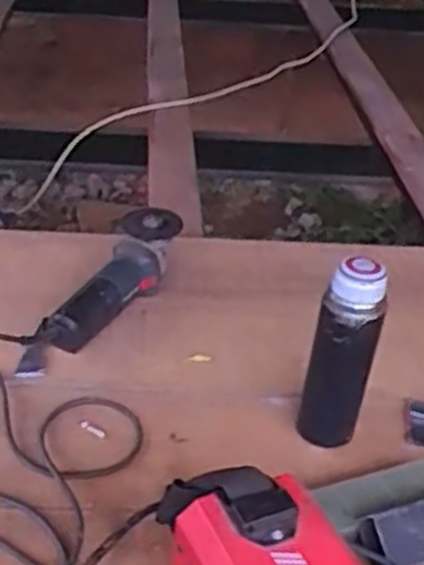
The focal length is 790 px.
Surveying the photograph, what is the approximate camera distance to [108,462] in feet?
2.783

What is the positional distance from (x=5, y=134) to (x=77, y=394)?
41.73 inches

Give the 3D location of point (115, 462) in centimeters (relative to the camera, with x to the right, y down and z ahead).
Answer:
(-10.6, 19.8, 85.0)

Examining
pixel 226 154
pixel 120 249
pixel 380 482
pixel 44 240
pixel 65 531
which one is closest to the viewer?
pixel 65 531

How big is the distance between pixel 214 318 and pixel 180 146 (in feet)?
2.386

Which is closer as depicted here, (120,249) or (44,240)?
(120,249)

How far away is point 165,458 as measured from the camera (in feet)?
2.847

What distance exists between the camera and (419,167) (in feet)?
5.251

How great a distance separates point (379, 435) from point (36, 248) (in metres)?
0.584

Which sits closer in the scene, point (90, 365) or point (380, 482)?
point (380, 482)

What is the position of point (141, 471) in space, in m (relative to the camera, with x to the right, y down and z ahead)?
(-0.076, 0.206, 0.842)

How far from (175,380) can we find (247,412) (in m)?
0.099

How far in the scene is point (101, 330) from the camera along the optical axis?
3.304 ft

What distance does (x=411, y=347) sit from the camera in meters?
1.085

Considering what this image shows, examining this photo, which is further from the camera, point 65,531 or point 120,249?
point 120,249

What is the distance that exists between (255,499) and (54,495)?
0.290 metres

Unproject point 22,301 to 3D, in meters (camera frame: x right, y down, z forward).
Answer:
(-0.256, 0.026, 1.055)

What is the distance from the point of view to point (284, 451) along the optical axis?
0.902 m

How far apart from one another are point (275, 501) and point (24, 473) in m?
0.348

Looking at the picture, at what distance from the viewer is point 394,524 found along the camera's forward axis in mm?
754

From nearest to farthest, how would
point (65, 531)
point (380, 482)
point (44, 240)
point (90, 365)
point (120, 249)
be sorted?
point (65, 531), point (380, 482), point (90, 365), point (120, 249), point (44, 240)

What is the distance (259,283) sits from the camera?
3.842 ft

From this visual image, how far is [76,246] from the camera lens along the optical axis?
120.2cm
